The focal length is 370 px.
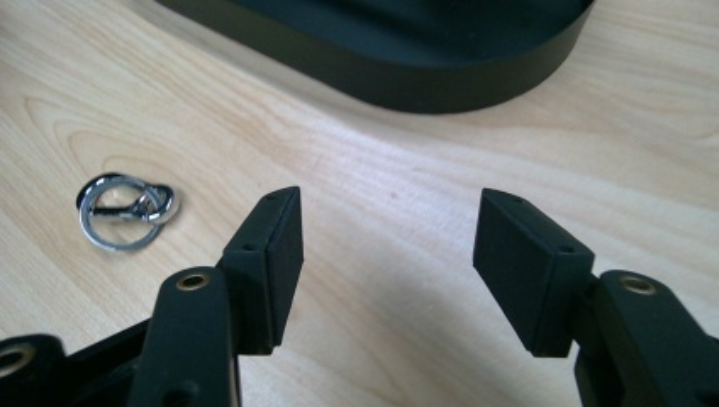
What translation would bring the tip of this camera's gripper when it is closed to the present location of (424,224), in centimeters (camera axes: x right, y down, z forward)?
(1.7, 0.2, 3.4)

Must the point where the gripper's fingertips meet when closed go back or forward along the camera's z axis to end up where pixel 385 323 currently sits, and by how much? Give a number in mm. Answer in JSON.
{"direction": "forward", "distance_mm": 19}

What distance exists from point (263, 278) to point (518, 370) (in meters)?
0.095

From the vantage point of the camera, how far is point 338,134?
169 millimetres

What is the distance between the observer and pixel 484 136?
0.527 feet

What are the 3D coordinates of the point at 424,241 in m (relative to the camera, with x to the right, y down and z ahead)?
(0.026, 0.015, 0.143)

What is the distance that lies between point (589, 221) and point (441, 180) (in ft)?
0.188

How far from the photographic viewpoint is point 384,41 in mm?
190

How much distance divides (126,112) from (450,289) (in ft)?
0.594

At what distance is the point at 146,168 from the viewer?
0.566 feet

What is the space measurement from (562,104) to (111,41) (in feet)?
0.813

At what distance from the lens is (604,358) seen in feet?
0.210

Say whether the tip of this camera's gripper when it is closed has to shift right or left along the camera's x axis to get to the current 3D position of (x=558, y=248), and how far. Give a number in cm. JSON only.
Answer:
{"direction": "right", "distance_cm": 3.0}

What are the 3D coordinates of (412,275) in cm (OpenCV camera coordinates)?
(2.0, 2.7, 13.8)

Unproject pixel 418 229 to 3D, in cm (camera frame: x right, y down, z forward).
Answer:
(2.3, 1.0, 14.5)

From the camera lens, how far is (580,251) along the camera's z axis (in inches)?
2.77

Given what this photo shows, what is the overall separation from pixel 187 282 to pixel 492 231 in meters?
0.071

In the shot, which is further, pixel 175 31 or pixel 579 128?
pixel 175 31

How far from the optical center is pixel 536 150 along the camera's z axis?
15.5cm

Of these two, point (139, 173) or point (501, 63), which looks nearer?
point (501, 63)

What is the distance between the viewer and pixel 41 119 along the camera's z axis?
0.194 metres

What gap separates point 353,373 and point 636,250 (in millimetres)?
111

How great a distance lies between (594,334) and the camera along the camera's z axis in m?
0.067

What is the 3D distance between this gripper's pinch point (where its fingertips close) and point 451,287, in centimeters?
4.1

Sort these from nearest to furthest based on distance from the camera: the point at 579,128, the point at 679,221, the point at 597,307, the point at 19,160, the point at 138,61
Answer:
the point at 597,307
the point at 679,221
the point at 579,128
the point at 19,160
the point at 138,61

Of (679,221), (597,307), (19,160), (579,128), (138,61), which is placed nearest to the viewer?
(597,307)

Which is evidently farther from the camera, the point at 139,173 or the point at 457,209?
the point at 139,173
